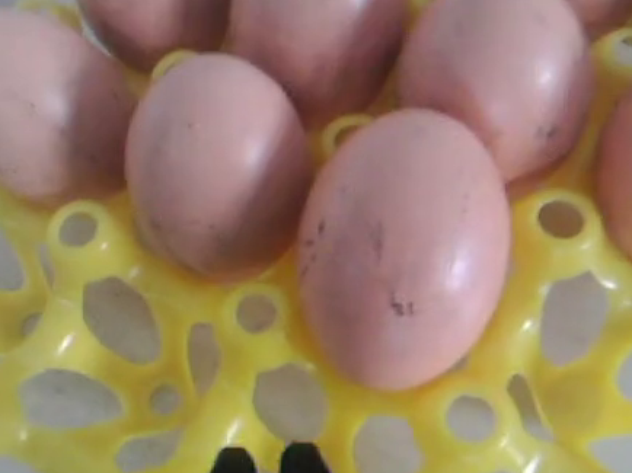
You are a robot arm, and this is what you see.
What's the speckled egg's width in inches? 1.6 inches
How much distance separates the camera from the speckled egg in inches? 5.2 inches
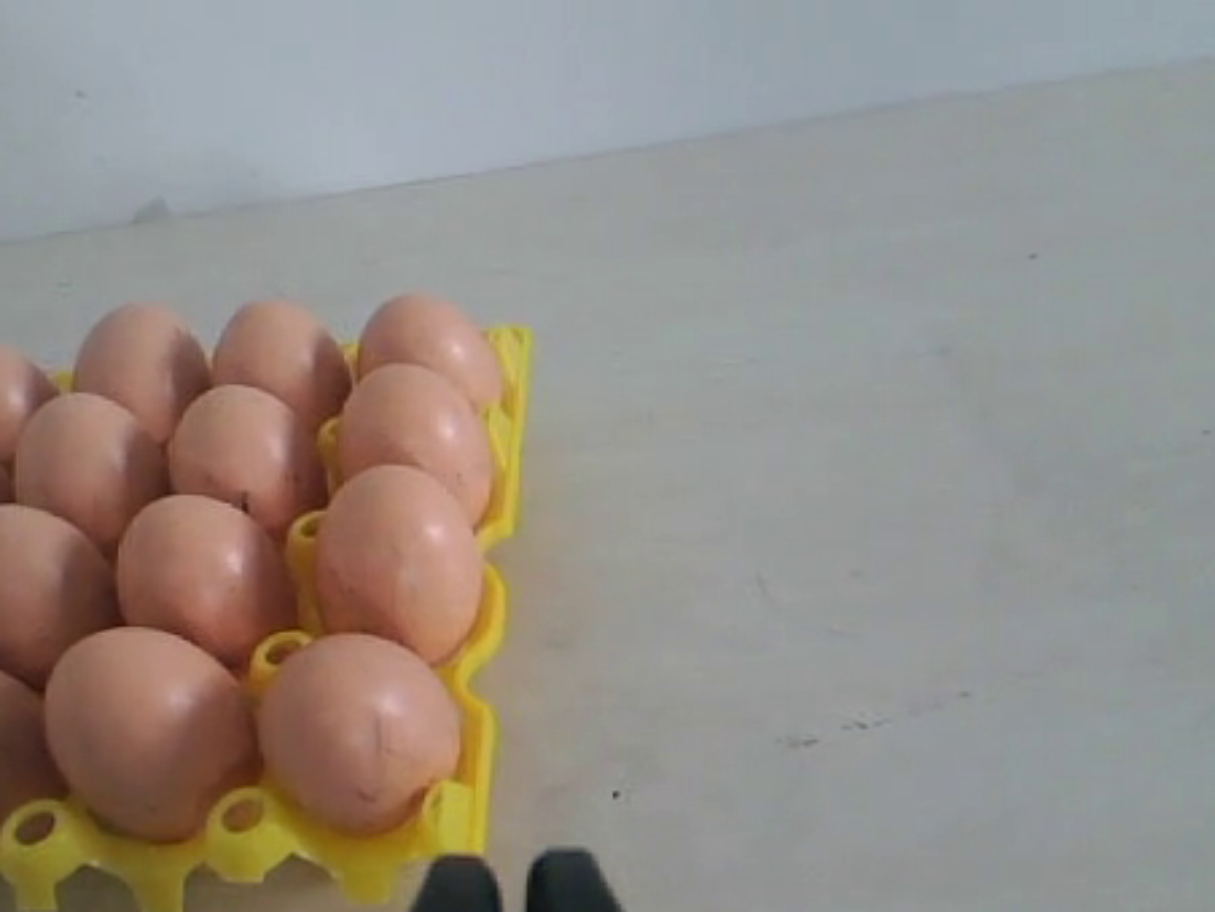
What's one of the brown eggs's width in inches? 1.7 inches
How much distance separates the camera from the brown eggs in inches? 11.1 inches
